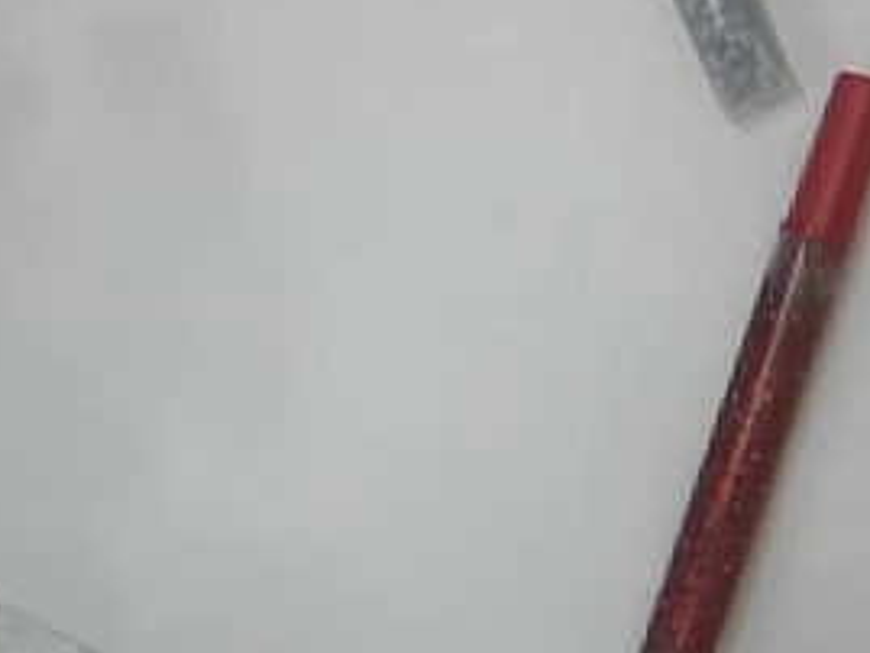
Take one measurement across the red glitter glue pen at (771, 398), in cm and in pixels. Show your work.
Real size ≈ 1.5 cm
Endpoints: (727, 384), (801, 409)
Size in the image = √((801 - 727)² + (409 - 384)²) = 78 px
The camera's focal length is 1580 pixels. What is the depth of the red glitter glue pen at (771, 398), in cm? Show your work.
Distance from the camera = focal length × real size / size in the image = 1580 × 1.5 / 78 = 30.4 cm
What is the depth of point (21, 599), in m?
0.378
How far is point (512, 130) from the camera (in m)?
0.334
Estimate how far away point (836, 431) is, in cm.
31.3
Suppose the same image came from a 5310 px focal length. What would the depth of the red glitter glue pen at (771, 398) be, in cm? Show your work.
Distance from the camera = focal length × real size / size in the image = 5310 × 1.5 / 78 = 102.1 cm
